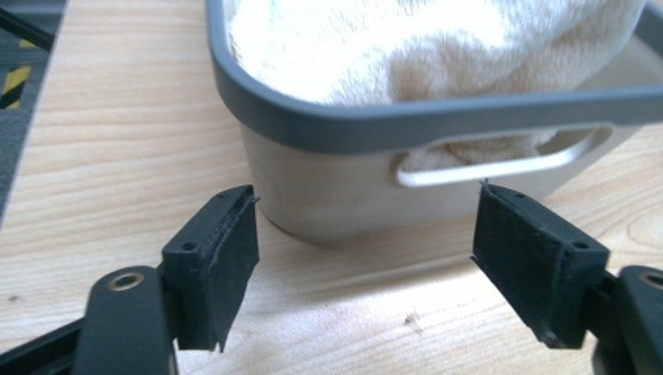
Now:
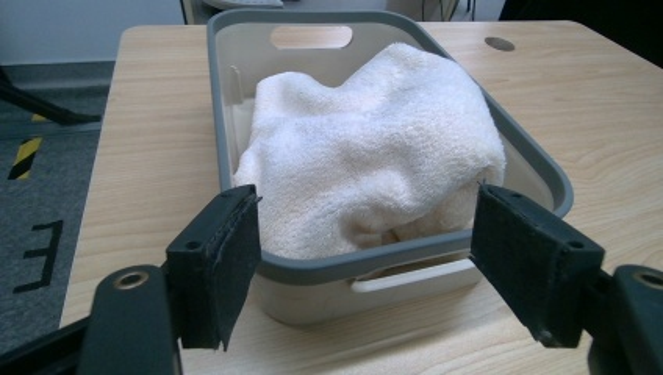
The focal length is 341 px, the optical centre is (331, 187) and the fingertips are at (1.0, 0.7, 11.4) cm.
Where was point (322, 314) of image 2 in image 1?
[346, 224]
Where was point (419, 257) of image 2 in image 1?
[497, 128]
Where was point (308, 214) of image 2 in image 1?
[344, 53]
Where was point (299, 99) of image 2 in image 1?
out of view
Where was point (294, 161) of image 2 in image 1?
out of view
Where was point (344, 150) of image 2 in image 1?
out of view
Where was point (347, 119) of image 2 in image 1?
out of view
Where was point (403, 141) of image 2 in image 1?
out of view
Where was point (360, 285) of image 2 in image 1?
[406, 176]
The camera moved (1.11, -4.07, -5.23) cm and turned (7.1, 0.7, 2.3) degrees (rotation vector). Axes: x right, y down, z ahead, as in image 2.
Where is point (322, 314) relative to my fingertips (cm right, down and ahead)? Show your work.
Same point in image 1: (346, 224)
Lens distortion: small
With the camera's turn undone = (346, 224) rotated by (-7.1, -0.7, -2.3) degrees = (344, 267)
Shift in y = 267 - 314 = -47 px
Pixels from centre = 267 - 187 = 80 px
Depth = (focal length × move down - pixels from centre × move ahead) / shift = (341 × (-4.07) - 80 × (-5.23)) / (-47) = (-1387.87 - (-418.4)) / (-47) = -969.47 / (-47) = 20.6 cm
Right of the camera = (x - centre x) × depth / focal length = (322 - 331) × 20.6 / 341 = -0.5 cm
Down from the camera = (y - centre y) × depth / focal length = (314 - 187) × 20.6 / 341 = 7.7 cm
Offset = (right, down, depth) - fingertips = (-0.5, 7.7, 20.6) - (1.0, 0.7, 11.4) = (-1.5, 7.0, 9.2) cm
Between the fingers? no
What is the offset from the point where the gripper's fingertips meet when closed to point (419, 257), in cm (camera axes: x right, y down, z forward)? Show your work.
Same point in image 1: (497, 128)
Lens distortion: small
With the camera's turn undone = (497, 128) rotated by (-7.1, -0.7, -2.3) degrees = (488, 165)
Shift in y = 165 - 257 = -92 px
Pixels from centre = 165 - 187 = -22 px
Depth = (focal length × move down - pixels from centre × move ahead) / shift = (341 × (-4.07) - (-22) × (-5.23)) / (-92) = (-1387.87 - 115.06) / (-92) = -1502.93 / (-92) = 16.3 cm
Right of the camera = (x - centre x) × depth / focal length = (419 - 331) × 16.3 / 341 = 4.2 cm
Down from the camera = (y - centre y) × depth / focal length = (257 - 187) × 16.3 / 341 = 3.3 cm
Offset = (right, down, depth) - fingertips = (4.2, 3.3, 16.3) - (1.0, 0.7, 11.4) = (3.2, 2.6, 4.9) cm
Between the fingers? no
